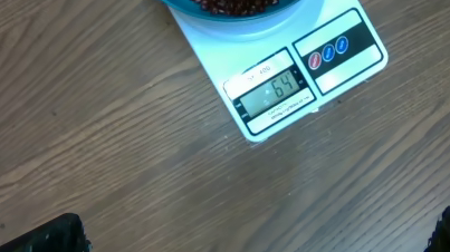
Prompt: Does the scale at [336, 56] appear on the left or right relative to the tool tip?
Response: Right.

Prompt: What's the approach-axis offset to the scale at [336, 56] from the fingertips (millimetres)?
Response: ~248mm.

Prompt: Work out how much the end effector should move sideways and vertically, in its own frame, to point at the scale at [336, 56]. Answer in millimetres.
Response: Right: 66mm, down: 32mm.

